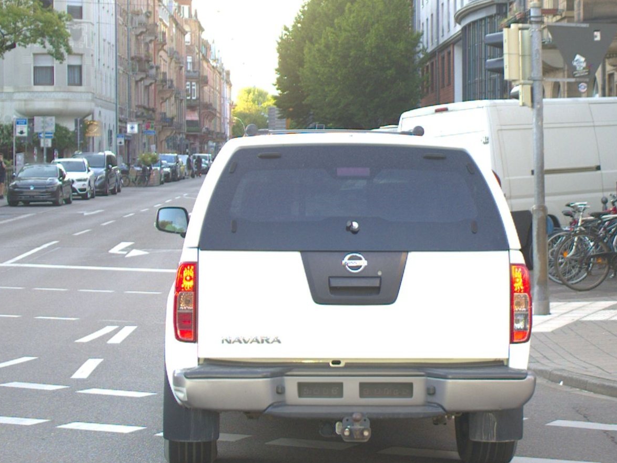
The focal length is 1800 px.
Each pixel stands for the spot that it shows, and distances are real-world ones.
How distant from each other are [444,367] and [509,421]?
38cm

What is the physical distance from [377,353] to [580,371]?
6.05 metres

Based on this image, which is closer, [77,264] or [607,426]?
[607,426]

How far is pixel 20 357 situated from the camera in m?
15.1

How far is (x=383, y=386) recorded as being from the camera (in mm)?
8297

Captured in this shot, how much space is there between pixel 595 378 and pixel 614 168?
1327 centimetres

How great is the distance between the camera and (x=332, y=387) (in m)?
8.31

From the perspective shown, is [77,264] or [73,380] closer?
[73,380]

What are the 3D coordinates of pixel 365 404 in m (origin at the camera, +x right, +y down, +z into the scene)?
(0.27, 0.80, 8.39)

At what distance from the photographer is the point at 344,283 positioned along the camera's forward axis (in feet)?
27.2

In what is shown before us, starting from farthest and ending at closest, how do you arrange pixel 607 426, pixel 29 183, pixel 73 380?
1. pixel 29 183
2. pixel 73 380
3. pixel 607 426

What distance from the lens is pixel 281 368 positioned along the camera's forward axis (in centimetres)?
834

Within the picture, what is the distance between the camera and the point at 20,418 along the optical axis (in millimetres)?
11354

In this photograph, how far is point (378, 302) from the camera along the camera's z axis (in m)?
8.34

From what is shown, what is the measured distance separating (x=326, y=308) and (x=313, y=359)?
0.24 metres

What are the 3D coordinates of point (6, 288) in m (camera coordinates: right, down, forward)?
(-3.83, 0.71, 22.88)

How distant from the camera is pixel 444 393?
27.2 feet

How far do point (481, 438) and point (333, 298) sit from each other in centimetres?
185

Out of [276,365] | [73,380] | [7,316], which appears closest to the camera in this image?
[276,365]

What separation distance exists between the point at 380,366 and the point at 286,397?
452 mm

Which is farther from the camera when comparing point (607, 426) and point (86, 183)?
point (86, 183)

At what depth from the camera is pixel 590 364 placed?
14459mm

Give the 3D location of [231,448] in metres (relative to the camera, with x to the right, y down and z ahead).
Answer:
(-0.38, 1.07, 8.97)
